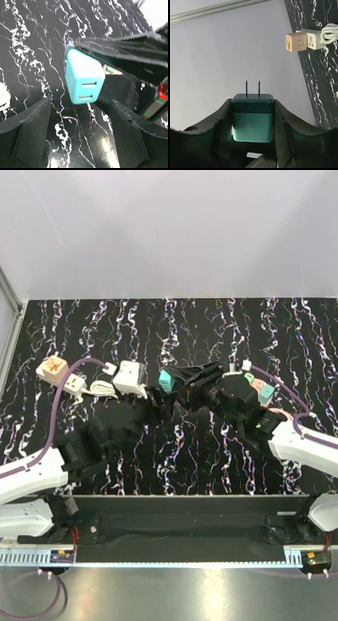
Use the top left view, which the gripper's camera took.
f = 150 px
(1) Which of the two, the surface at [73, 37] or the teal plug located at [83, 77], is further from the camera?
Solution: the surface at [73, 37]
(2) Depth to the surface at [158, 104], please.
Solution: 0.131 meters
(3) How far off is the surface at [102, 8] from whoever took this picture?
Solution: 0.668 meters
